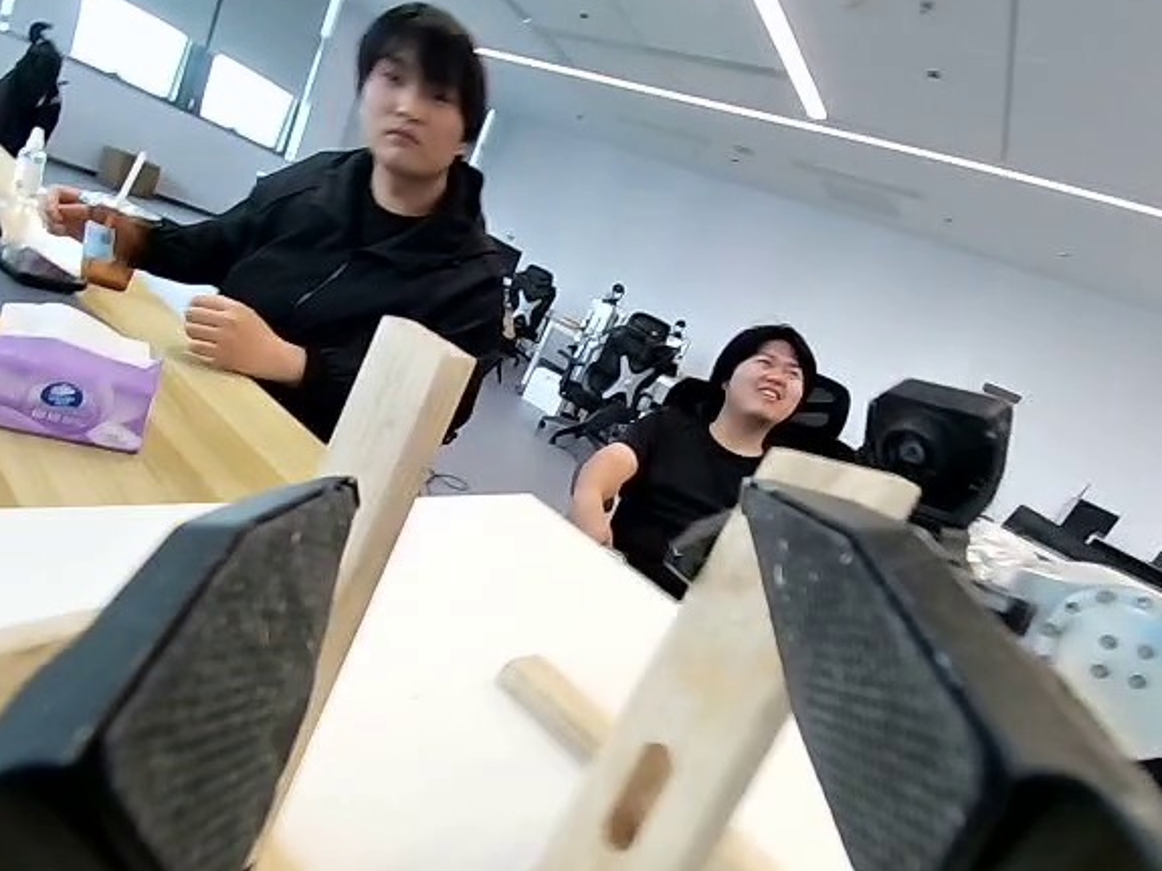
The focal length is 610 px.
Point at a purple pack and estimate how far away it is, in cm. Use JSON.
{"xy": [37, 384], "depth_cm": 48.4}
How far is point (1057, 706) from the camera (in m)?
0.052
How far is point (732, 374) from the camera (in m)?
1.254
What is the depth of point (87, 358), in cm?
50.3
